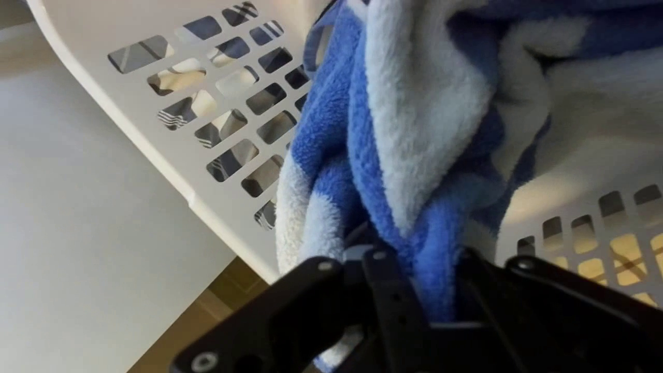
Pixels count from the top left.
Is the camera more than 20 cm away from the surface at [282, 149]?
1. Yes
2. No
1.
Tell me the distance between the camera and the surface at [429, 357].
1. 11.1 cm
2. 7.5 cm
2.
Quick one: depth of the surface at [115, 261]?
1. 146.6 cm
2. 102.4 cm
2.
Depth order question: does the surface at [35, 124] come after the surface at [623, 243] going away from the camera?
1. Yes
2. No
1.
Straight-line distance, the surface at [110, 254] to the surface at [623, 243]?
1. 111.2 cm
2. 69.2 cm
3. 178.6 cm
1.
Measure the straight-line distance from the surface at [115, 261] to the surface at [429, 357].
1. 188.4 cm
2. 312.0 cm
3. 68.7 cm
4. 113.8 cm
4.
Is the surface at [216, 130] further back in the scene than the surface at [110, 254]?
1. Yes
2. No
2.
